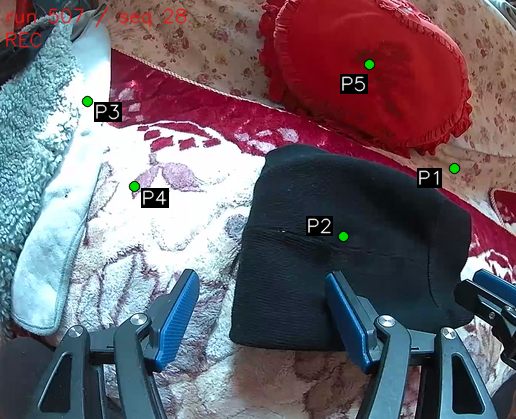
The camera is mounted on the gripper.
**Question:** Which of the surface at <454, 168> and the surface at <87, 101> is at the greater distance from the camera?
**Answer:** The surface at <454, 168>.

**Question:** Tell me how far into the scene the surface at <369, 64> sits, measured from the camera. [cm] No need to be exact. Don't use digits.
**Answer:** Twenty-seven centimetres.

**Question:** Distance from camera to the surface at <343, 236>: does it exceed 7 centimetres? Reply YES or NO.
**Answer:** YES.

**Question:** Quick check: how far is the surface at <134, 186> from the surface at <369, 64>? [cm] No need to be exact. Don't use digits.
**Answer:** Thirty-six centimetres.

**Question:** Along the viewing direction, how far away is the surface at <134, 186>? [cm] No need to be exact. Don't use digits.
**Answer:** Twenty-one centimetres.

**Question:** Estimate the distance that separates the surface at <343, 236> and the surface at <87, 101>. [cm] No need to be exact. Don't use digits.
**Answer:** Thirty-three centimetres.

